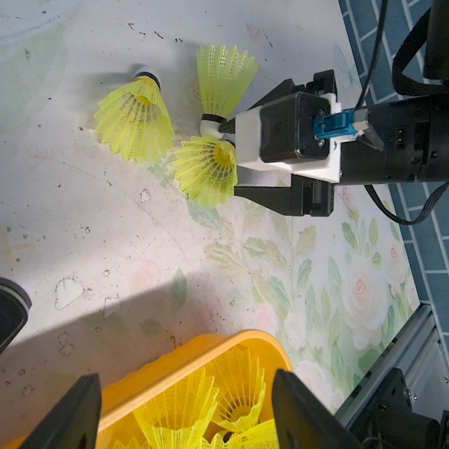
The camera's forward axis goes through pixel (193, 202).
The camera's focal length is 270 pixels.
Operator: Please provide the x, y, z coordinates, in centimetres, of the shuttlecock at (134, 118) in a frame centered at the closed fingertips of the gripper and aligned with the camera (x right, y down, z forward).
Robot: [-4.5, -13.2, 13.6]
